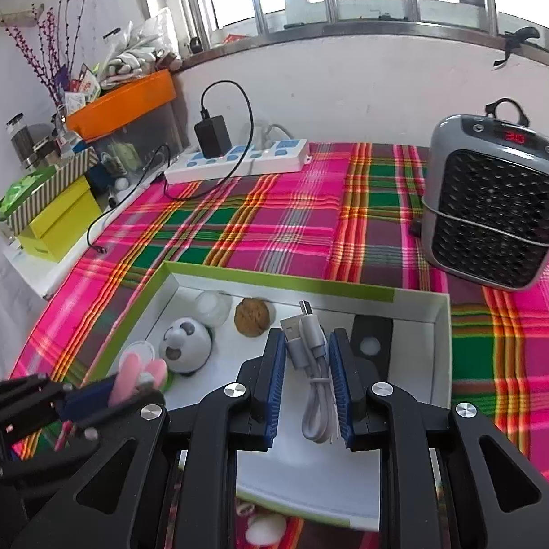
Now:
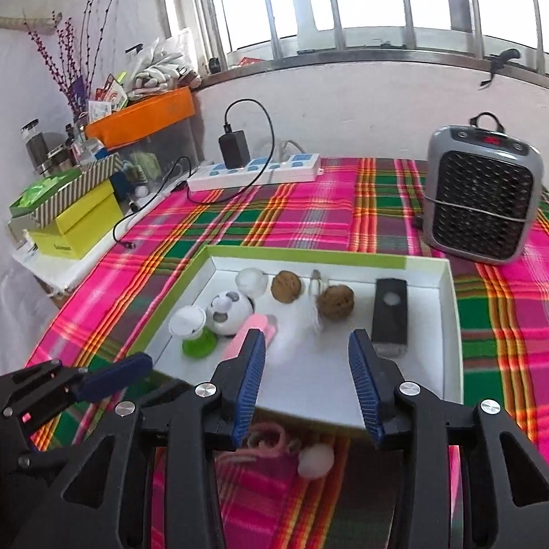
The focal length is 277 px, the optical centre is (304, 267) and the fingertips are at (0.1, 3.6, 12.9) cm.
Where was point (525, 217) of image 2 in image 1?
out of view
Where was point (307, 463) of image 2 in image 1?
[257, 530]
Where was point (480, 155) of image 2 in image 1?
[501, 158]
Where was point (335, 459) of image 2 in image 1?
[287, 528]
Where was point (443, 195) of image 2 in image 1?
[448, 205]
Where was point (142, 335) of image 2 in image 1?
[103, 360]
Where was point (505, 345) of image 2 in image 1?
[506, 400]
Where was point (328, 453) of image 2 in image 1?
[280, 523]
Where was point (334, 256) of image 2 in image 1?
[307, 283]
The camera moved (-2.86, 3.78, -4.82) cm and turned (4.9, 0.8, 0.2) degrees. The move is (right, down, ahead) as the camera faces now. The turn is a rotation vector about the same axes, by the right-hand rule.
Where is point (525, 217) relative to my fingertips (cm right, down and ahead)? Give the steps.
In image 1: out of view, so can't triangulate
Depth ≈ 18.7 cm
Right of the camera ≈ 20.0 cm
Down from the camera ≈ -4.5 cm
From the fingertips = (right, down, depth) - fingertips = (20.0, -4.5, 18.7) - (0.1, 3.6, 12.9) = (19.9, -8.1, 5.8) cm
Between the fingers? no
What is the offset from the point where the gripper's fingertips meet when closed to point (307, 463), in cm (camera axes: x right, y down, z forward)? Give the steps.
In image 1: (257, 530)
Lens distortion: too large to triangulate
Depth ≈ 12.8 cm
Right of the camera ≈ 0.2 cm
Down from the camera ≈ 11.0 cm
From the fingertips = (right, down, depth) - fingertips = (0.2, 11.0, 12.8) - (0.1, 3.6, 12.9) = (0.1, 7.4, -0.1) cm
Between the fingers? no
